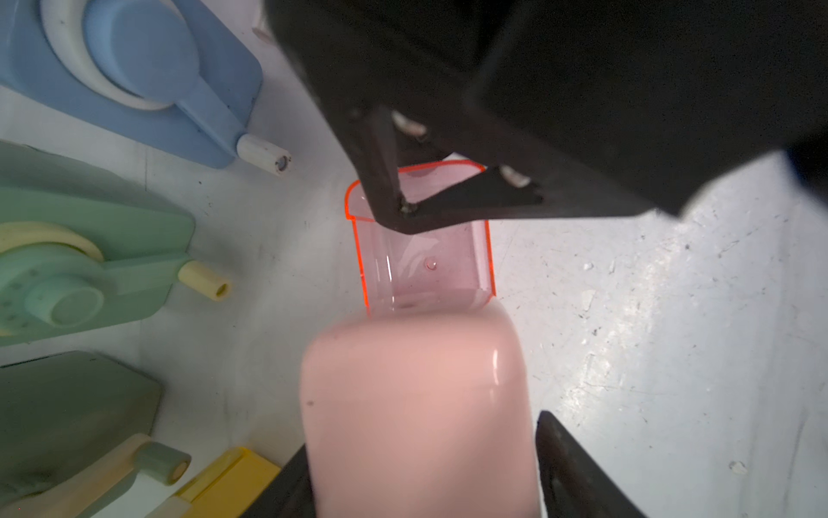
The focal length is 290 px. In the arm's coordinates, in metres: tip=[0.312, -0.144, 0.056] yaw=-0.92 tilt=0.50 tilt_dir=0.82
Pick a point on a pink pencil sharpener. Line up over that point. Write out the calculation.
Pink pencil sharpener: pixel (417, 412)
Spot straight below the gripper: (436, 378)
Offset right in the picture ≈ 0.001 m
Offset up in the picture ≈ 0.022 m (measured in the arm's xy plane; from this camera angle, the point appears below the landing spot)
Picture right, in the arm's axes = (cos(yaw), sin(yaw)) = (cos(-0.92), sin(-0.92)) = (0.606, -0.796)
Picture up, in the arm's axes = (-sin(yaw), cos(yaw)) = (0.796, 0.606)
Move = offset right × picture right + offset up × picture up = 0.001 × (0.606, -0.796) + 0.022 × (0.796, 0.606) = (0.018, 0.013) m
Goal = tip + move = (0.312, -0.144) + (0.018, 0.013) = (0.330, -0.131) m
Distance to move = √(0.018² + 0.013²) = 0.022 m
Lined up before moving (within 0.02 m)? 0.022 ≥ 0.02, so no
